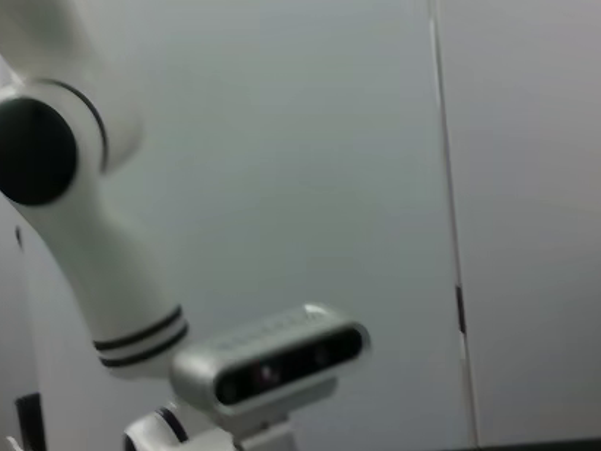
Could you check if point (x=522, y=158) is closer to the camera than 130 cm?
Yes
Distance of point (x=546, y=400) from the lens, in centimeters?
About 81 cm.
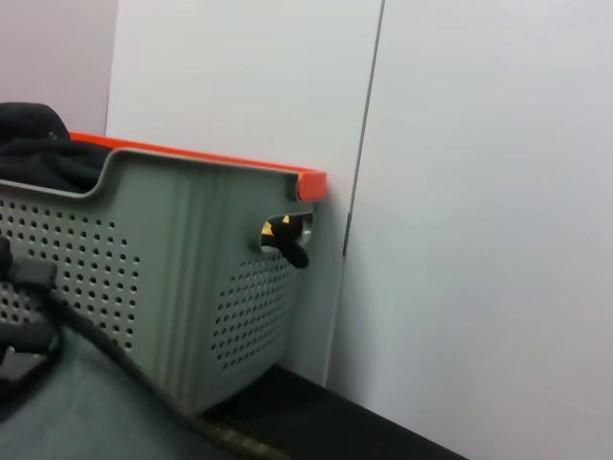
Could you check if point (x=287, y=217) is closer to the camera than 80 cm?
Yes
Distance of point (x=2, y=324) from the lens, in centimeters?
About 43 cm.
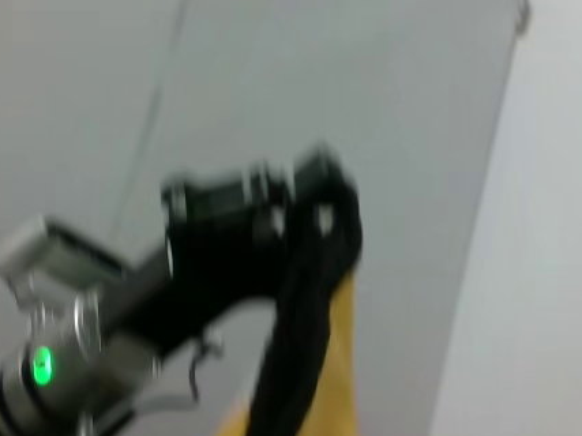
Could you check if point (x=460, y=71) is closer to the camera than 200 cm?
Yes
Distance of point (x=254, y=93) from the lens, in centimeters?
About 86 cm.
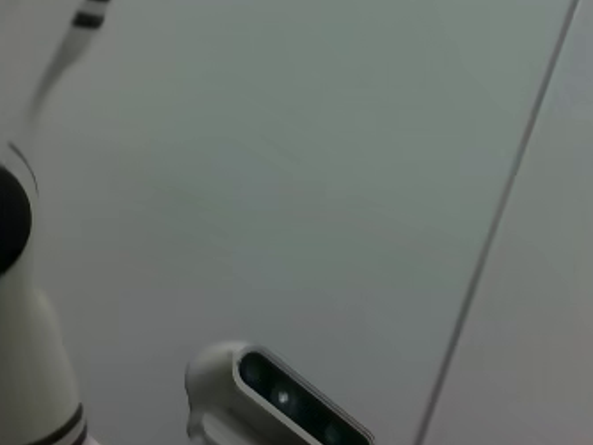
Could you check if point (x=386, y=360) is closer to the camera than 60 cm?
No
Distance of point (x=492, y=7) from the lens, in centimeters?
About 79 cm.
